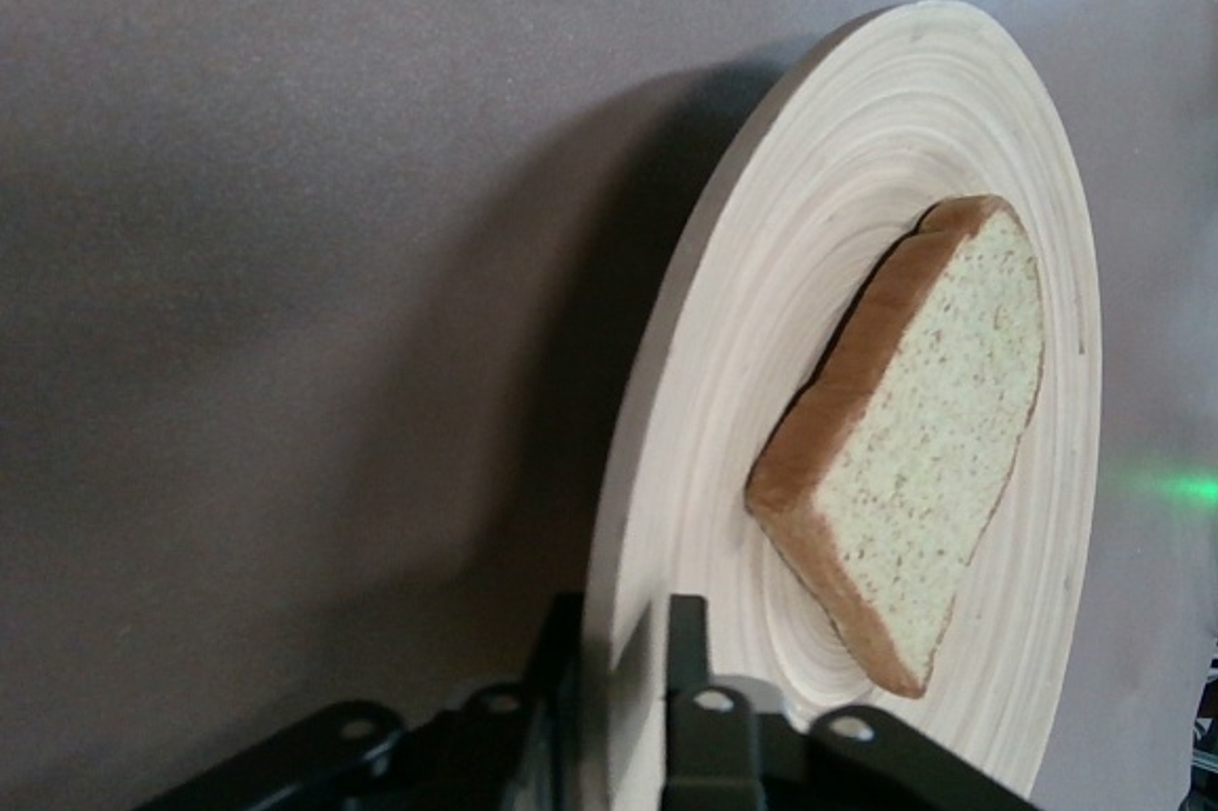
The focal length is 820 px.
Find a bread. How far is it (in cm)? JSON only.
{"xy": [877, 481], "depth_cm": 21.9}
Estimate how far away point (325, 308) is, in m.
0.142
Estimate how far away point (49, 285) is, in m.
0.113
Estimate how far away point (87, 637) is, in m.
0.119
